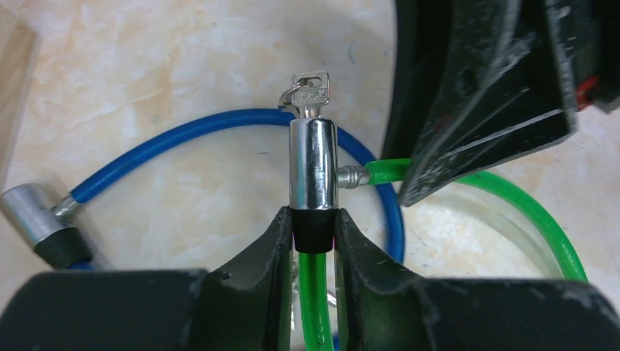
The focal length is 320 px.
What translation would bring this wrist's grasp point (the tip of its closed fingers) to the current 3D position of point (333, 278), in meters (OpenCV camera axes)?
(0.012, 0.048, 0.057)

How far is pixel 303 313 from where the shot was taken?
142 mm

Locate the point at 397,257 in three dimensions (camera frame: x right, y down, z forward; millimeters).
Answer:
(55, 55, 211)

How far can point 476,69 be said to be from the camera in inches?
3.87

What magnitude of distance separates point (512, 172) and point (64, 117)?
33.0cm

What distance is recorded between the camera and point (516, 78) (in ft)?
0.378

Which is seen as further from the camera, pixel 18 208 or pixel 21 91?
pixel 21 91

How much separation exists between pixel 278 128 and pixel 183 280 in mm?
201

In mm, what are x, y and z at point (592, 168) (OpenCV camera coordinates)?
(211, -5, 237)

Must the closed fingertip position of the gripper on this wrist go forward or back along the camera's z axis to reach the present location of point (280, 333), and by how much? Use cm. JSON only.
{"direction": "back", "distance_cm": 5.5}

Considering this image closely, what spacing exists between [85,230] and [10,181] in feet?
0.208

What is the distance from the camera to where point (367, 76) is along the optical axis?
0.242 metres

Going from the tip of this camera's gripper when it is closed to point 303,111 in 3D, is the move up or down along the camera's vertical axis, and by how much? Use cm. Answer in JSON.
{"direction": "up", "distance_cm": 4.9}

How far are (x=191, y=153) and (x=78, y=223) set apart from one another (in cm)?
8.7

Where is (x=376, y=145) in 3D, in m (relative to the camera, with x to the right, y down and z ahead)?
(0.045, -0.022, 0.232)

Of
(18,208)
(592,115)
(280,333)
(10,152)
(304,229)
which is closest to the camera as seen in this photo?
(280,333)

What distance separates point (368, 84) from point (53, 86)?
234mm

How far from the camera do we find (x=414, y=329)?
4.3cm

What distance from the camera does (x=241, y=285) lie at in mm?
61

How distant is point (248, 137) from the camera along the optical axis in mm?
229

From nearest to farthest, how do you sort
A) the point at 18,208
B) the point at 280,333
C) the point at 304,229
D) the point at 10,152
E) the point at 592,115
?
the point at 280,333 < the point at 304,229 < the point at 18,208 < the point at 10,152 < the point at 592,115

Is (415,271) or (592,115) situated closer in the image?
(415,271)

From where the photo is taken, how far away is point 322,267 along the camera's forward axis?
139mm

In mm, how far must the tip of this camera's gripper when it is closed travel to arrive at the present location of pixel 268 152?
92

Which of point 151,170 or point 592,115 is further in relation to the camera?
point 592,115

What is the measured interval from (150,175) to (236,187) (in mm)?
61

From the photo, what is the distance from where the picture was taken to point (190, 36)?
0.241 meters
